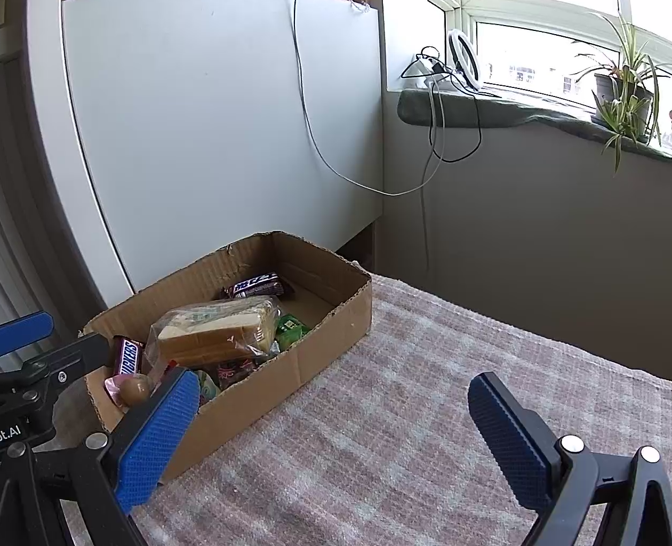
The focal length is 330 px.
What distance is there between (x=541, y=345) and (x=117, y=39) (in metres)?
0.542

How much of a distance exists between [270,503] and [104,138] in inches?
14.20

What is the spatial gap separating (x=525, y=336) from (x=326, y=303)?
22.3 cm

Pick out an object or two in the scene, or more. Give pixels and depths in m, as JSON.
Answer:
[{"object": "open cardboard box", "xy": [329, 315], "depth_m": 0.255}, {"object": "checked cloth", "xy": [436, 422], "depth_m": 0.238}, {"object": "pink cup", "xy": [136, 389], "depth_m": 0.232}]

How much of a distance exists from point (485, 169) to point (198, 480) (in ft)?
2.280

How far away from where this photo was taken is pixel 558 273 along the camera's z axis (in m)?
0.599

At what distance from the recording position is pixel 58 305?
34.7 centimetres

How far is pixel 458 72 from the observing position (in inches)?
35.51

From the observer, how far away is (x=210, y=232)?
1.366 ft

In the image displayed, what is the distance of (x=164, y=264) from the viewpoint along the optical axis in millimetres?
369

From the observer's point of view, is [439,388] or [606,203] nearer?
[439,388]

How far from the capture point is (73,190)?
0.236m

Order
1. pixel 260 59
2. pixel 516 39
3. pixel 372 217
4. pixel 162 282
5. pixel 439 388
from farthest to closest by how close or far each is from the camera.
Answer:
pixel 516 39 > pixel 372 217 > pixel 260 59 > pixel 162 282 > pixel 439 388

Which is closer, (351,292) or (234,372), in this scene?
(234,372)

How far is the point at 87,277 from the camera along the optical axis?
0.280 metres

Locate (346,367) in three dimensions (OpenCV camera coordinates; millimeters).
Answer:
(10, 87, 294)

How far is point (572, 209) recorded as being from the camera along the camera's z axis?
52.5cm

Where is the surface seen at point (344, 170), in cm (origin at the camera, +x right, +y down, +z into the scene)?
(1.8, -20.5, 63.9)
